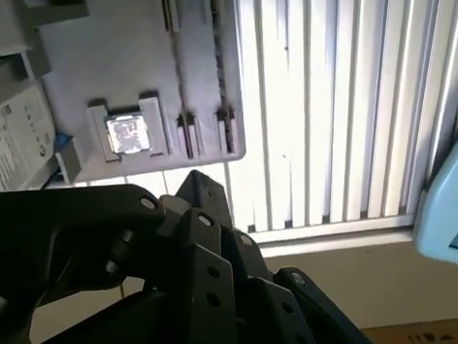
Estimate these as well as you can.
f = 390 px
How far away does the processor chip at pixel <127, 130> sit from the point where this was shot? Roughly 34.3cm
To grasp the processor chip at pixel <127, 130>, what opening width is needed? Roughly 3.5cm
